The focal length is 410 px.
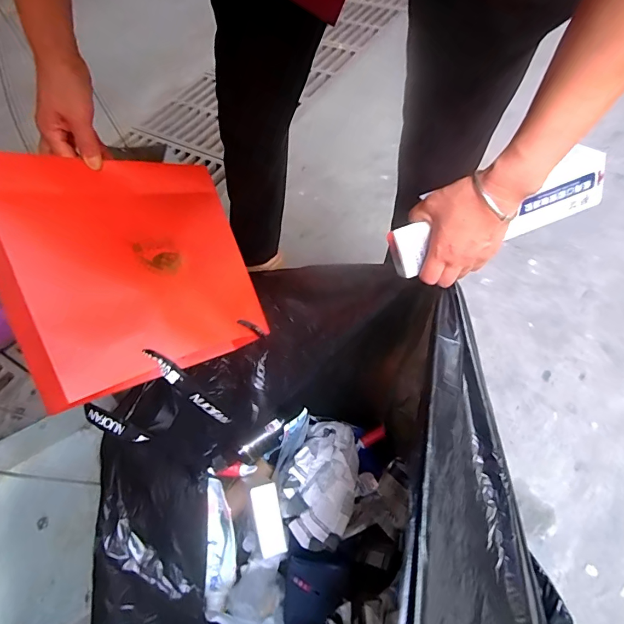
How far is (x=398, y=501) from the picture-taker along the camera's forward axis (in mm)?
718

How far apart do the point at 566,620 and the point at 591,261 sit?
0.763m

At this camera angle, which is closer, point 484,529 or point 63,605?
point 484,529

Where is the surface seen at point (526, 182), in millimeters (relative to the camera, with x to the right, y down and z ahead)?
(192, -116, 370)

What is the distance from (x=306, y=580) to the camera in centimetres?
58.4

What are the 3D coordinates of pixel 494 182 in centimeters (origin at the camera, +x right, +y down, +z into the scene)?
(16.6, -11.8, 37.4)

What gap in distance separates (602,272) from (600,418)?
38.3cm

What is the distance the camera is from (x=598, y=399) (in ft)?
2.646

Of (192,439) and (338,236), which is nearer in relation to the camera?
(192,439)

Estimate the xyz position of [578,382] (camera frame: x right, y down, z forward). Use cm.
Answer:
(53.5, 14.1, 82.7)

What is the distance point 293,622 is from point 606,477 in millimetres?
587

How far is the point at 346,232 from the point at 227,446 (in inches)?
24.93

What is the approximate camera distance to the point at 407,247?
44.7cm

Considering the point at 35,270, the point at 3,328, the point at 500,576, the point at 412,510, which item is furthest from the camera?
the point at 3,328

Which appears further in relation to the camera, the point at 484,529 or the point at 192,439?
the point at 192,439

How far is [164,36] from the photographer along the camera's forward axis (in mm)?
2032

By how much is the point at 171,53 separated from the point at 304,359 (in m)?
2.116

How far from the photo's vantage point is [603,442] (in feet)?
2.492

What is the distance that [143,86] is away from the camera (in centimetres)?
202.1

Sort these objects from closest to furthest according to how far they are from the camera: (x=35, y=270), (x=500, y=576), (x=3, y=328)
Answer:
(x=35, y=270)
(x=500, y=576)
(x=3, y=328)

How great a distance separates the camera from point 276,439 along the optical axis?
28.74 inches

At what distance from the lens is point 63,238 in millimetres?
427

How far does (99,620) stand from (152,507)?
17.2cm
